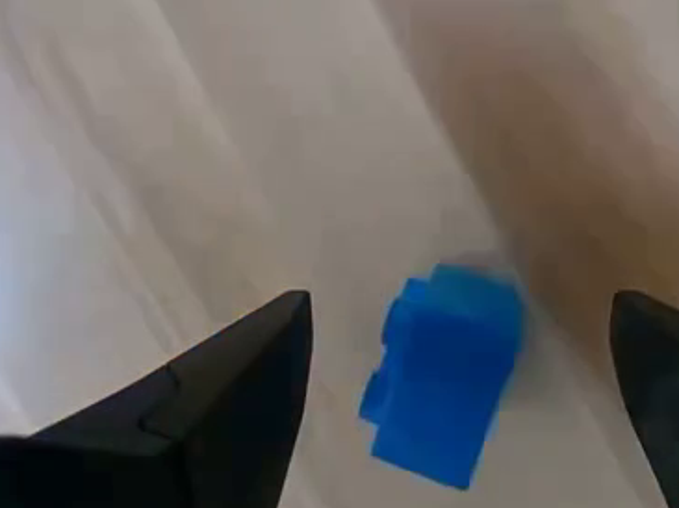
Distance of the small blue block from the gripper fingertips?
Answer: 0.5 inches.
